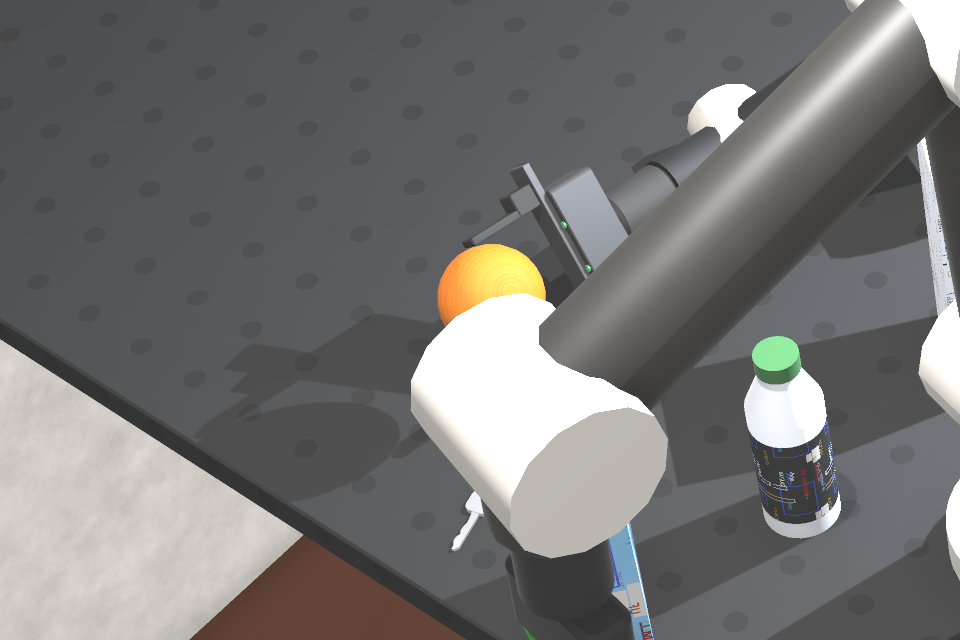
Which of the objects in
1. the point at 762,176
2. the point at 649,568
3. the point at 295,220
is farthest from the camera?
the point at 295,220

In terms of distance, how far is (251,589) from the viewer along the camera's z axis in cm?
361.7

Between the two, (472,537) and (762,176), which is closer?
(762,176)

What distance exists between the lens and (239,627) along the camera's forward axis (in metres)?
3.58

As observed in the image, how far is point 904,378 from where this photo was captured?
7.834 ft

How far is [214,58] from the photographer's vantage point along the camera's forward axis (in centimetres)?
274.4

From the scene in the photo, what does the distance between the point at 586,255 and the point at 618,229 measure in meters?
0.03

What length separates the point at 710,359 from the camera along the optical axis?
7.979 ft

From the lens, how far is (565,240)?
2.38m

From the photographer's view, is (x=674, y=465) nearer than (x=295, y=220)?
Yes

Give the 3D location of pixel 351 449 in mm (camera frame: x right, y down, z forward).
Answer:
(-90, 90, 2434)

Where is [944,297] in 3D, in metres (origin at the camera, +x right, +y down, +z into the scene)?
(0.311, -0.015, 2.332)

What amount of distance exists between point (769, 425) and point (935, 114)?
0.39m

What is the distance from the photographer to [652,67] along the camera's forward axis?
8.685ft

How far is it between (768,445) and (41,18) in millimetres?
850

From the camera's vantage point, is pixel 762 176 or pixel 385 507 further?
pixel 385 507

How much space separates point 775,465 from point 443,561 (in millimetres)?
244

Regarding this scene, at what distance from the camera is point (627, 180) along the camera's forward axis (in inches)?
94.72

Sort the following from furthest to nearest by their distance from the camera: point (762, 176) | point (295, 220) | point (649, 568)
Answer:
point (295, 220) > point (649, 568) > point (762, 176)

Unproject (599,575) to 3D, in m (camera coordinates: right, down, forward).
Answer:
(0.068, 0.146, 1.988)

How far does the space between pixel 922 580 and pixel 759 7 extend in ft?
1.91

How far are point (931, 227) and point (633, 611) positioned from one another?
331 mm

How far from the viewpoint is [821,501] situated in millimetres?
2288
